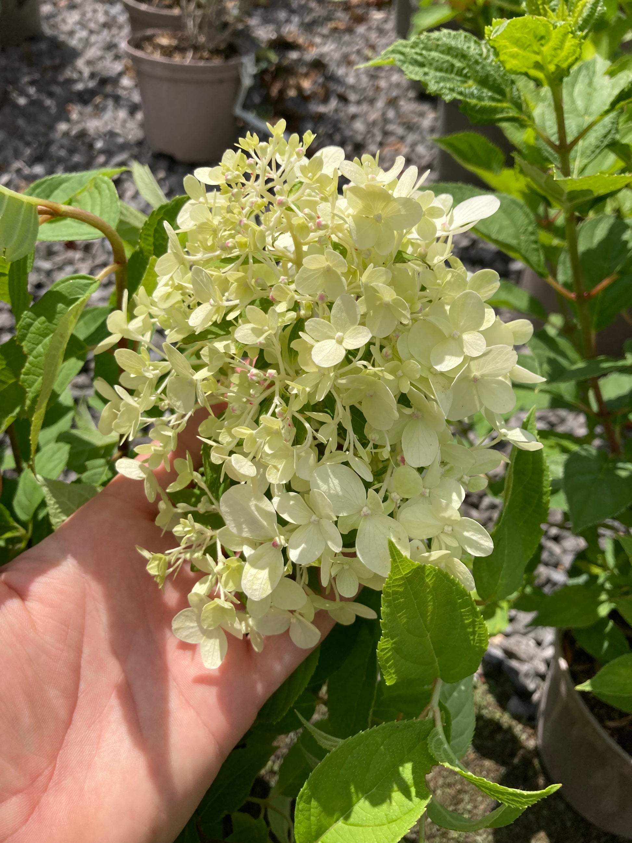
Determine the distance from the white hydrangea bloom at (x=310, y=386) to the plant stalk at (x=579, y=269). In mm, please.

183 mm

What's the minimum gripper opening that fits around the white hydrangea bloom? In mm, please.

150 mm

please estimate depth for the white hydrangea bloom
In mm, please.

339 mm

